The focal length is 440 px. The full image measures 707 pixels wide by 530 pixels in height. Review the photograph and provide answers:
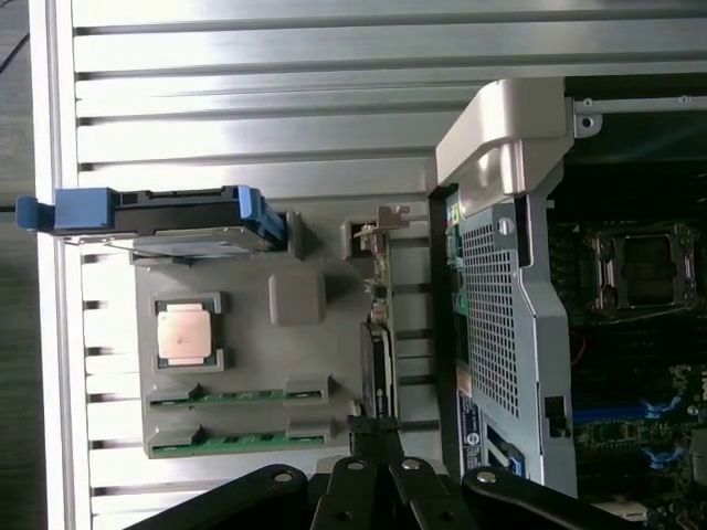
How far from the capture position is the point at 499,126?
0.716 feet

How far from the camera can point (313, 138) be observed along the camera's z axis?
381 mm

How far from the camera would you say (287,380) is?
1.191ft

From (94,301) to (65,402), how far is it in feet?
0.30

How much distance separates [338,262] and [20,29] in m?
1.46

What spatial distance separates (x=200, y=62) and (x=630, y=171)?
383mm

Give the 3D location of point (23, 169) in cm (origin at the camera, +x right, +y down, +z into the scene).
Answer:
(-93.2, -28.6, 121.8)

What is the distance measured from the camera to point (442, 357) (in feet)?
1.19

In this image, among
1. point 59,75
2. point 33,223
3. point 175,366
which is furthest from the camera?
point 59,75

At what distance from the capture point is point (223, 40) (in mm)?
380

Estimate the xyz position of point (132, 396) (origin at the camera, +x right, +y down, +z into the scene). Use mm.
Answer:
(-190, 109, 371)

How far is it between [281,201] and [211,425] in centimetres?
19.9

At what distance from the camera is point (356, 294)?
1.215 feet

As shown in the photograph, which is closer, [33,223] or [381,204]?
[33,223]

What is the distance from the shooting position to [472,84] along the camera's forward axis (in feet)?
1.27

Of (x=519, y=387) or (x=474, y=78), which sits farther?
(x=474, y=78)

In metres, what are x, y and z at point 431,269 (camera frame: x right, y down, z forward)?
(0.066, 0.000, 0.367)

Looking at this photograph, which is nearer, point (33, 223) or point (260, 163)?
point (33, 223)

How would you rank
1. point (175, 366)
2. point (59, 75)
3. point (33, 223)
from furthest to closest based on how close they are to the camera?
1. point (59, 75)
2. point (175, 366)
3. point (33, 223)

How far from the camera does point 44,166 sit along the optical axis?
373mm

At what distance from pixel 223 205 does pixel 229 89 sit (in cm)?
20.6

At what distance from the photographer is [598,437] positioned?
1.188ft

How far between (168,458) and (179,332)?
3.93 inches
